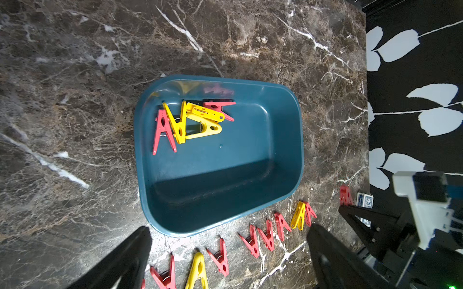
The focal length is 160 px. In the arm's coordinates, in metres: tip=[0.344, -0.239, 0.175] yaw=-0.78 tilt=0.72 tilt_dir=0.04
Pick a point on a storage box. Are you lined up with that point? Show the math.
Storage box: pixel (212, 190)
Where the gripper would land if it went straight down: (171, 182)
Gap right in the picture ≈ 0.063 m
Gap up in the picture ≈ -0.018 m
Picture right, in the arm's axes = (cos(yaw), sin(yaw)) = (cos(-0.78), sin(-0.78)) = (0.711, -0.703)
Picture up, in the arm's axes = (-sin(yaw), cos(yaw)) = (0.703, 0.711)
Move = gap right × picture right + gap up × picture up = 0.063 × (0.711, -0.703) + (-0.018) × (0.703, 0.711) = (0.032, -0.057) m
Target = tip + move = (0.344, -0.239) + (0.032, -0.057) = (0.376, -0.296) m
Length of the move = √(0.032² + (-0.057)²) = 0.065 m
Lined up (within 0.02 m)? 0.065 ≥ 0.02, so no
